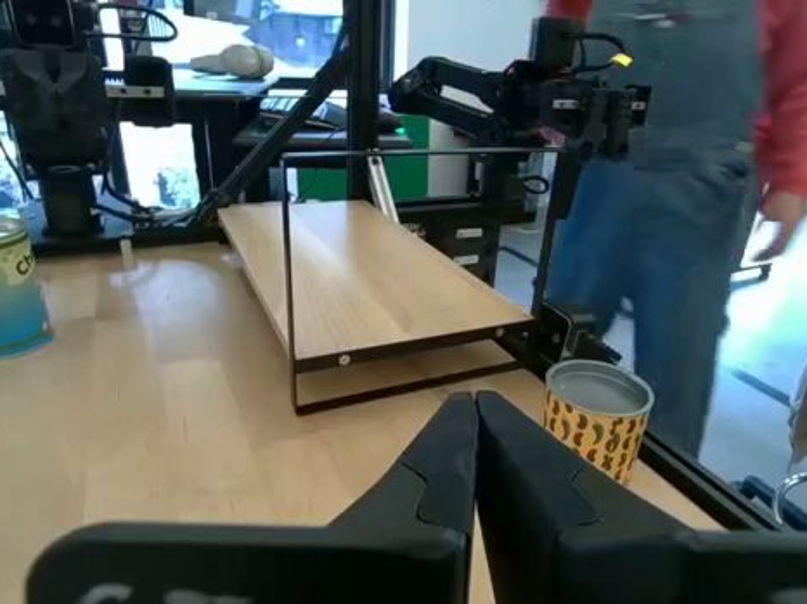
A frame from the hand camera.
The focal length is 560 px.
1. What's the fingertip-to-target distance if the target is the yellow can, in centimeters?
Close to 23.3 cm.
